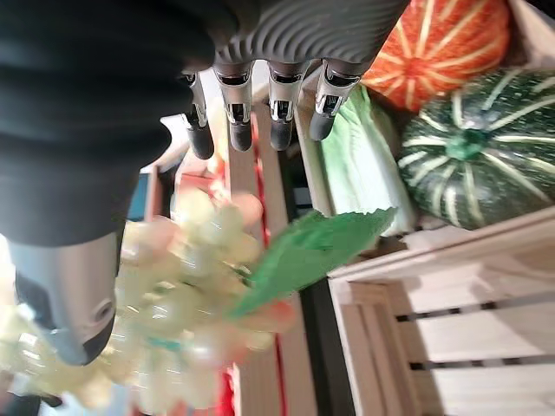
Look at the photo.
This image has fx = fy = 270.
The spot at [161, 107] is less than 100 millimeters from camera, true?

Yep

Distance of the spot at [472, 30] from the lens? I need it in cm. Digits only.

36.2

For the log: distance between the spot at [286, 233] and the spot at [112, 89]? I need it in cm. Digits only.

11.7

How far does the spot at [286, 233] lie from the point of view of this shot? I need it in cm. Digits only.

15.7

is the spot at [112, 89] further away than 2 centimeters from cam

Yep

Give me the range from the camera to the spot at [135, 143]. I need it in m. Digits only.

0.063

